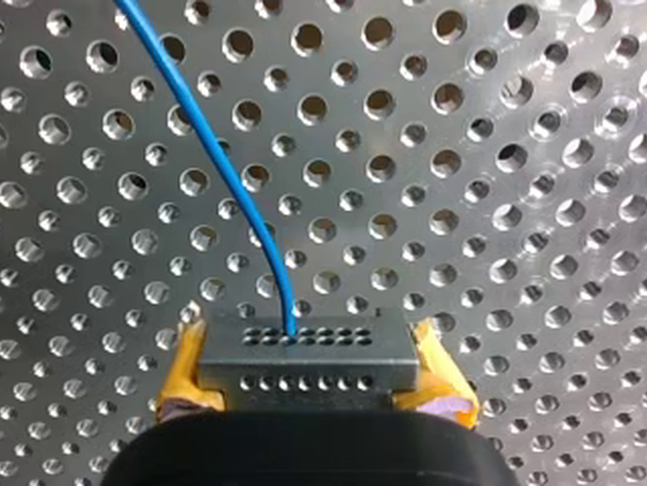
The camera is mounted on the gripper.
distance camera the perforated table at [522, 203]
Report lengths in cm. 20.1 centimeters.
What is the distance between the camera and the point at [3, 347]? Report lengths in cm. 22.5 centimeters.
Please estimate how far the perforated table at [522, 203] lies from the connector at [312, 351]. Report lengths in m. 0.113 meters.
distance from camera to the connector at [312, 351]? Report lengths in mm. 116 millimeters.
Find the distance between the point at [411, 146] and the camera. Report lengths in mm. 192 millimeters.
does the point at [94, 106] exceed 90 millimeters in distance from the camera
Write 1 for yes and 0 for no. 1
